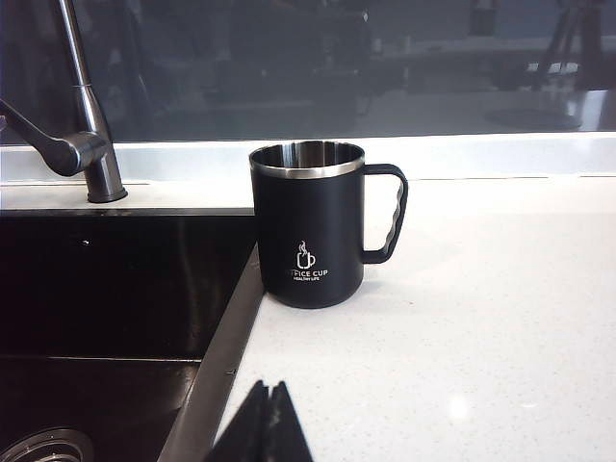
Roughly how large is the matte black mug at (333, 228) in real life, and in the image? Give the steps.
Physical size ≈ 12.4 cm
Opposite edges: (326, 141), (340, 300)
Size in pixels = sqrt((340 - 326)^2 + (300 - 141)^2) = 160 px
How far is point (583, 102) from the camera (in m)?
0.566
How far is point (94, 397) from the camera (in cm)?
52.3
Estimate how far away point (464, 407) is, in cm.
23.9
